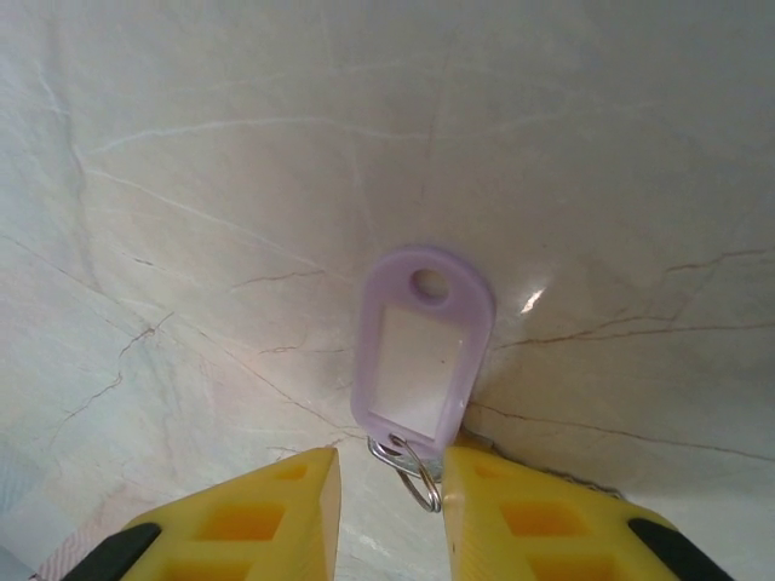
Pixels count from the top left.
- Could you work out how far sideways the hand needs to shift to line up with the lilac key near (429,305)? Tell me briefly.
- Just about 0.6 centimeters right.
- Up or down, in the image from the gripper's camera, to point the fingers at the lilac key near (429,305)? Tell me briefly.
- The gripper should go up.
